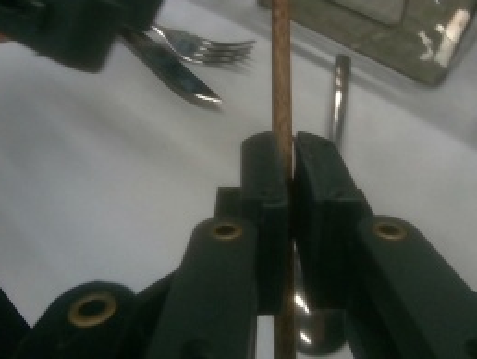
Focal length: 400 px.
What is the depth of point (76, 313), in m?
0.053
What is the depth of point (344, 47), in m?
0.277
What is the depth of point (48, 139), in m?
0.245
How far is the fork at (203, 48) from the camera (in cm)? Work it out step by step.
Physical span ~ 6.0 cm
Edges: (165, 43), (249, 55)
Apparent span = sqrt((249 - 165)**2 + (55 - 43)**2) = 85 px
Distance = focal length * physical span / apparent span = 400 * 6.0 / 85 = 28.2 cm
